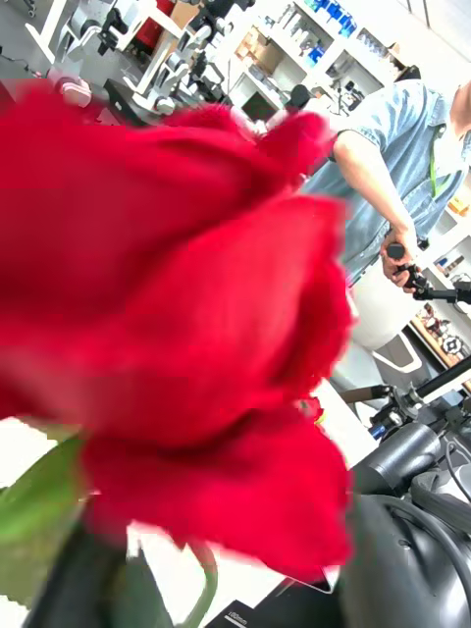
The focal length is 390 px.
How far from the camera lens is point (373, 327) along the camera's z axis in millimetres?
2274

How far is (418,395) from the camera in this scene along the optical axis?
1.15 meters

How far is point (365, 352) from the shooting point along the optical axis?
2288 mm
